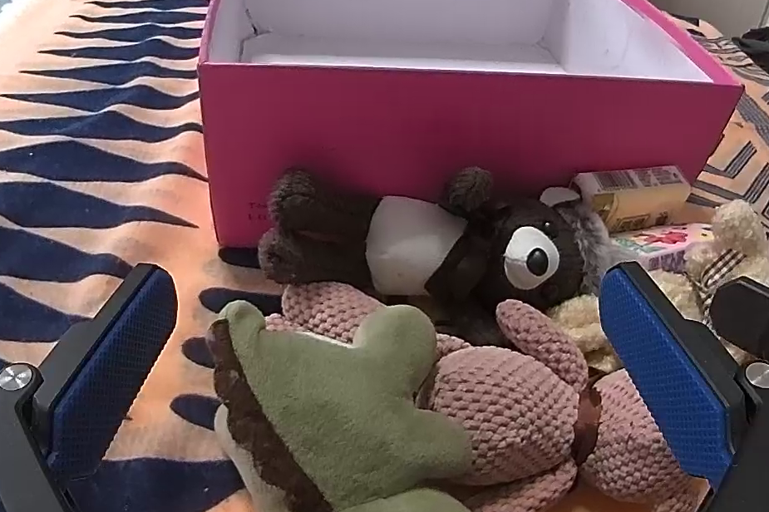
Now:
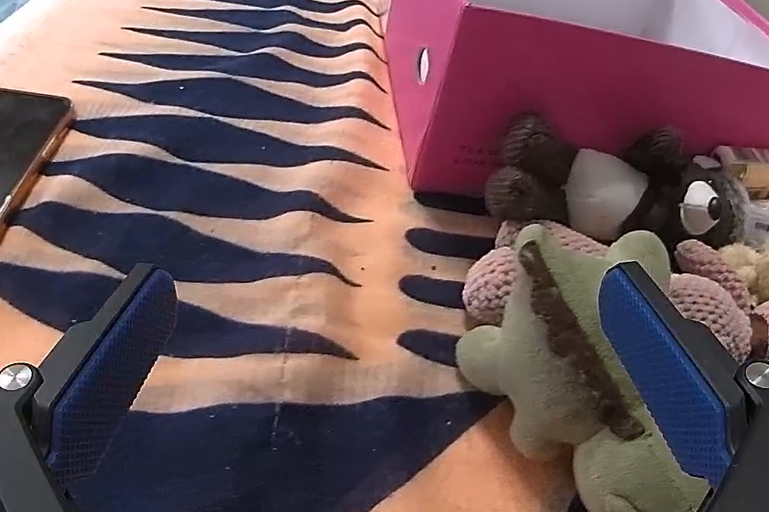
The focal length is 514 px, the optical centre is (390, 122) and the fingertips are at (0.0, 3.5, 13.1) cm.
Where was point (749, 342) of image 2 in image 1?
[572, 428]
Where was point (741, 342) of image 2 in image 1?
[556, 431]
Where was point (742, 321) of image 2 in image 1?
[564, 402]
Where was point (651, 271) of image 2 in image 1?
[382, 359]
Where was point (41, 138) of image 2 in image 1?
out of view
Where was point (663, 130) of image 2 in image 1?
[463, 175]
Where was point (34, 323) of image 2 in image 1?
out of view
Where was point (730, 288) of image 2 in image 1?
[552, 360]
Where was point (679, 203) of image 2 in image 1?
[501, 254]
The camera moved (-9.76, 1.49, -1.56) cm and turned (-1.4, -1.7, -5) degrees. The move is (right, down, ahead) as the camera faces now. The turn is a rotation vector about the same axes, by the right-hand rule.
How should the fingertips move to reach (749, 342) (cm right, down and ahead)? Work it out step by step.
Match in image 1: (572, 428)
Lens distortion: too large to triangulate
Depth by eye ≈ 17.1 cm
Right of the camera ≈ 15.9 cm
Down from the camera ≈ 9.7 cm
From the fingertips = (right, down, depth) - fingertips = (15.9, 9.7, 17.1) - (0.0, 3.5, 13.1) = (15.9, 6.2, 4.0) cm
Between the fingers? no
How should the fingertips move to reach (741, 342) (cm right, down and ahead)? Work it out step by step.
Match in image 1: (556, 431)
Lens distortion: too large to triangulate
Depth by eye ≈ 16.8 cm
Right of the camera ≈ 15.1 cm
Down from the camera ≈ 9.5 cm
From the fingertips = (right, down, depth) - fingertips = (15.1, 9.5, 16.8) - (0.0, 3.5, 13.1) = (15.1, 6.0, 3.7) cm
Between the fingers? no
